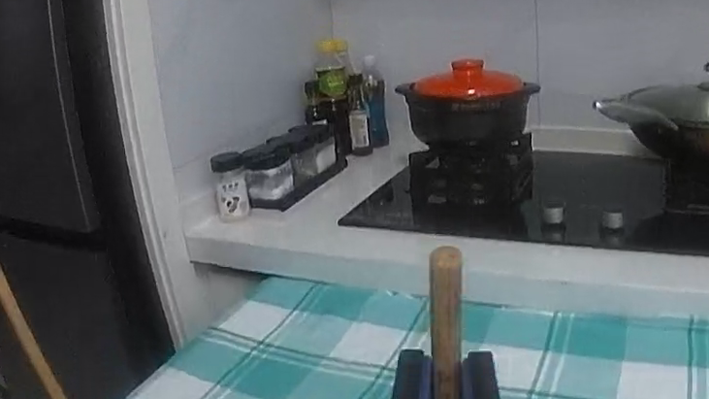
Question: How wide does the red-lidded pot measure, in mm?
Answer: 201

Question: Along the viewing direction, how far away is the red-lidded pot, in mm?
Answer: 939

